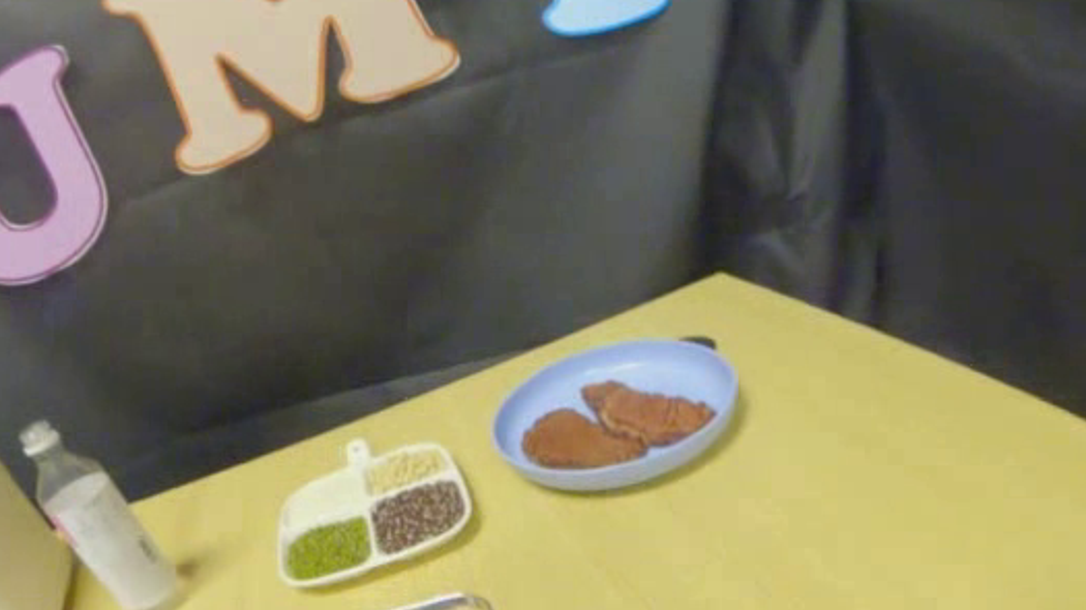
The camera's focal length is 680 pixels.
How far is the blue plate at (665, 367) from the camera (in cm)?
54.7
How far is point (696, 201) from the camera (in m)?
0.783
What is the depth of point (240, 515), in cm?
60.4
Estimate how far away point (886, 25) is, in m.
0.656
